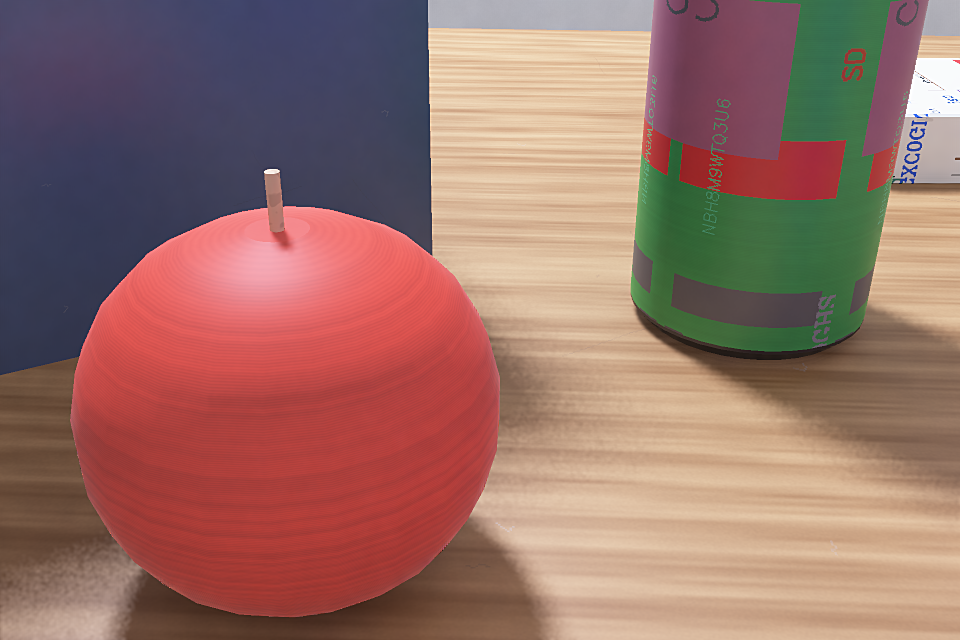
[INFO] the spot at [330, 412] distance from the spot at [153, 34] (cm): 14.0
[INFO] the spot at [206, 601] distance from viewpoint (cm): 16.9
[INFO] far object the spot at [215, 461] vs the spot at [494, 340]: spot at [494, 340]
[INFO] distance from camera to the spot at [153, 34] (cm): 24.9
[INFO] more distant: the spot at [330, 412] or the spot at [686, 201]: spot at [686, 201]
